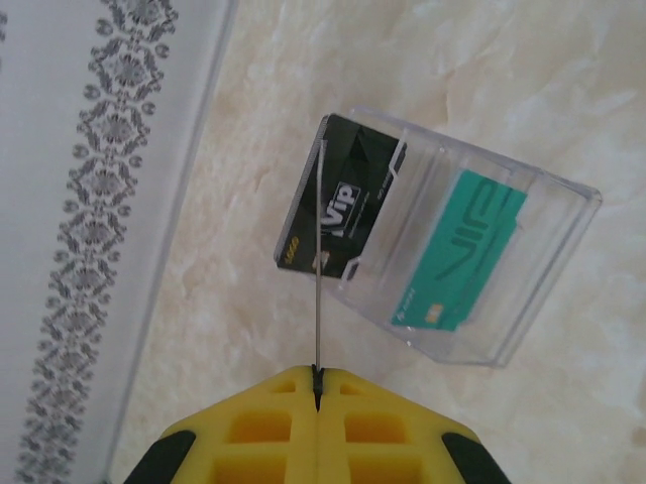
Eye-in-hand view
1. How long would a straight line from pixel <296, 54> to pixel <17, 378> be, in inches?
About 18.8 in
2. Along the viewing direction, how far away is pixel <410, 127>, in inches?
About 10.2 in
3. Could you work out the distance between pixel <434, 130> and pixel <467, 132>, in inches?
About 0.9 in
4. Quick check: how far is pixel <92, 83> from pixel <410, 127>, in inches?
About 12.1 in
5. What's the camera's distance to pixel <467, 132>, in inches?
About 9.2 in
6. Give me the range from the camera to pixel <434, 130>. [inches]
About 9.8 in
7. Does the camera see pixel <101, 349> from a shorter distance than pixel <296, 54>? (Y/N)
N
